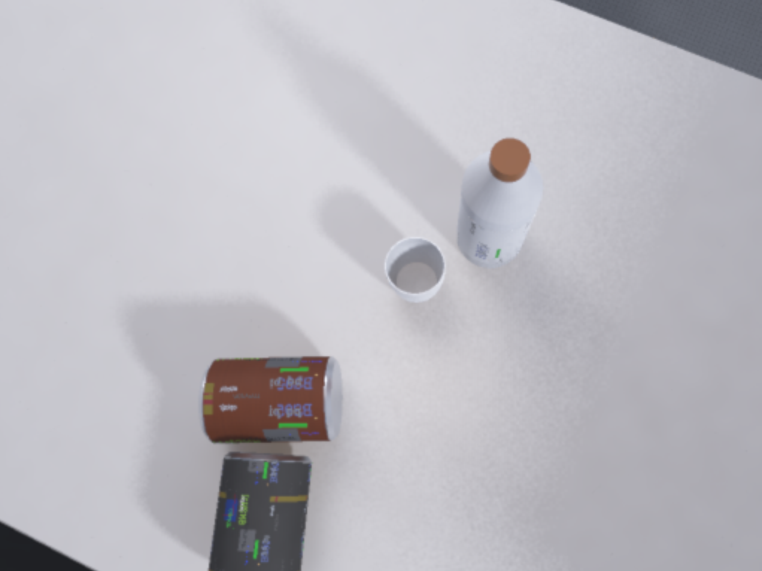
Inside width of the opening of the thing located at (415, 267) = 5.2 centimetres
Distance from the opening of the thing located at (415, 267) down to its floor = 5.2 centimetres
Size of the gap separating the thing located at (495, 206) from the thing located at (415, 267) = 2.7 centimetres
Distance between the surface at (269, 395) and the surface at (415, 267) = 19.0 centimetres
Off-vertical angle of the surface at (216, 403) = 81 deg
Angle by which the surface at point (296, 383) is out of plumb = 75 deg
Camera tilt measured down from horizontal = 74 deg
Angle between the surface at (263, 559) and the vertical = 68 deg
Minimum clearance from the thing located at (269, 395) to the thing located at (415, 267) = 8.1 centimetres
